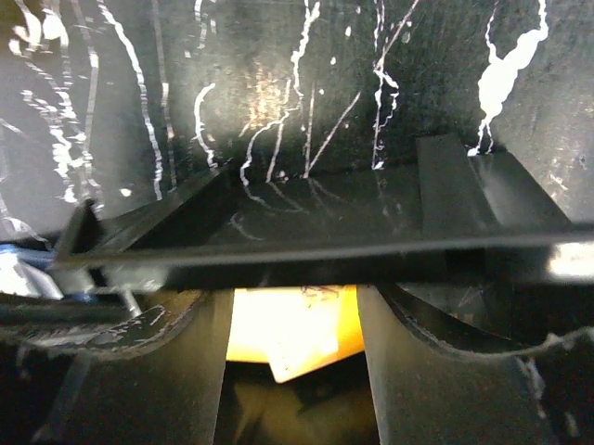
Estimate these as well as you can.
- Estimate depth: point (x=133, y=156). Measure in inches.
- 6.7in
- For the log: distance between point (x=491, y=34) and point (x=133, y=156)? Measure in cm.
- 15.2cm
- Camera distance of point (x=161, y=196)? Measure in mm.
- 176mm
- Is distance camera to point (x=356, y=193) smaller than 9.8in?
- yes
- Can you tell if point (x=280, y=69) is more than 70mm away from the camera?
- yes
